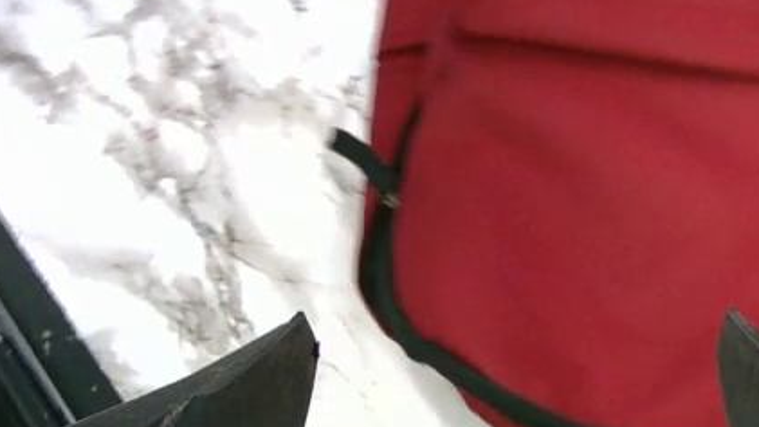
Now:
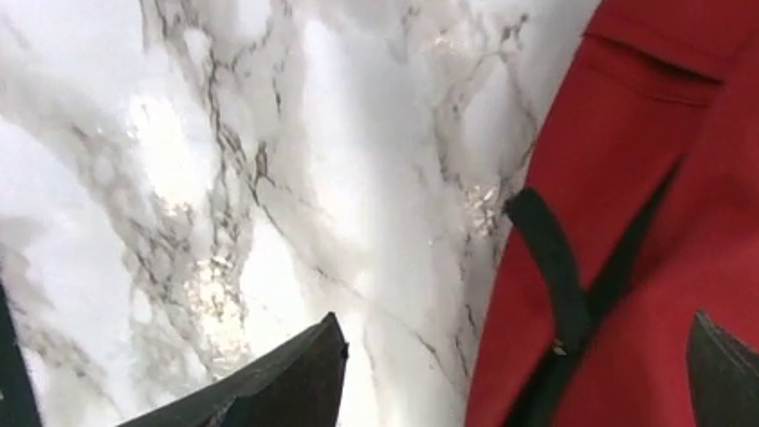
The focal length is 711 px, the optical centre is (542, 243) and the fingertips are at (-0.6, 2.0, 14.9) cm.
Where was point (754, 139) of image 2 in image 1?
[443, 42]
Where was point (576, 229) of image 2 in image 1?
[376, 140]
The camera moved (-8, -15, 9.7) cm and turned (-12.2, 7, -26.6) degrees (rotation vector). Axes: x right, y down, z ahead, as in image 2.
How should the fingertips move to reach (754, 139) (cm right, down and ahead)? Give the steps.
Same point in image 1: (443, 42)
Lens distortion: small
Corrected for the turn = (443, 42) rotated by (12.2, -7, 26.6) degrees = (492, -183)
Disparity in y = -183 - 139 = -322 px
Pixels from centre = -183 - 243 = -426 px
Depth = (focal length · move down - pixels from centre · move ahead) / disparity = (711 · (-15) - (-426) · 9.7) / (-322) = (-10665 - (-4132.2)) / (-322) = -6532.8 / (-322) = 20.3 cm
Right of the camera = (x - centre x) · depth / focal length = (754 - 542) · 20.3 / 711 = 6.1 cm
Down from the camera = (y - centre y) · depth / focal length = (139 - 243) · 20.3 / 711 = -3.0 cm
From the fingertips = (right, down, depth) - fingertips = (6.1, -3.0, 20.3) - (-0.6, 2.0, 14.9) = (6.7, -5.0, 5.4) cm
Would closing now pinch that exact spot? no
